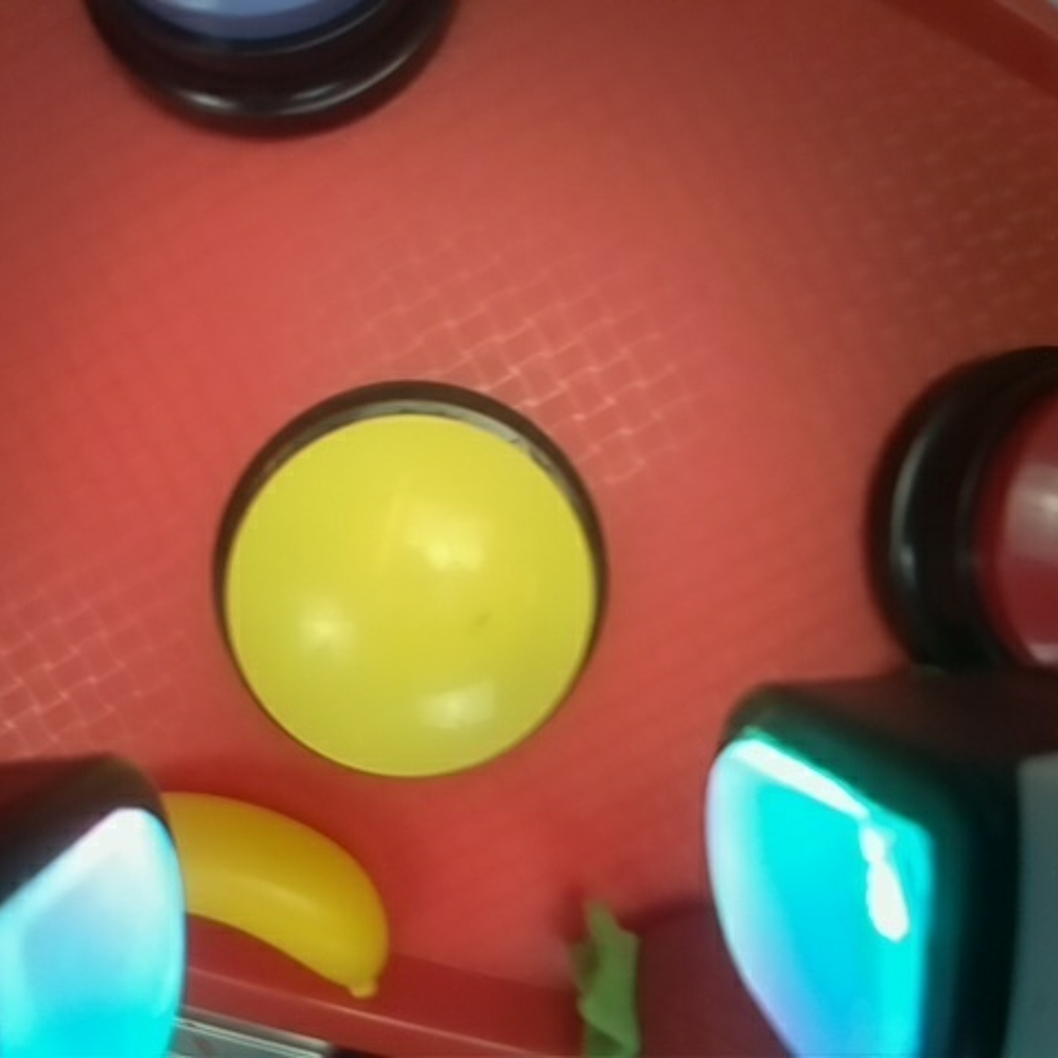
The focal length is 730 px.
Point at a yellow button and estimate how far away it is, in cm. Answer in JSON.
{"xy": [411, 571], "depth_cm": 13.4}
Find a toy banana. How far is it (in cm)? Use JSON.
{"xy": [270, 876], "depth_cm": 15.4}
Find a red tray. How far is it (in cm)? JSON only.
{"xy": [695, 230], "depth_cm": 16.7}
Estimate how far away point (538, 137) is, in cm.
16.3
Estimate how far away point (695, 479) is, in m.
0.172
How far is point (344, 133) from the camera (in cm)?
16.1
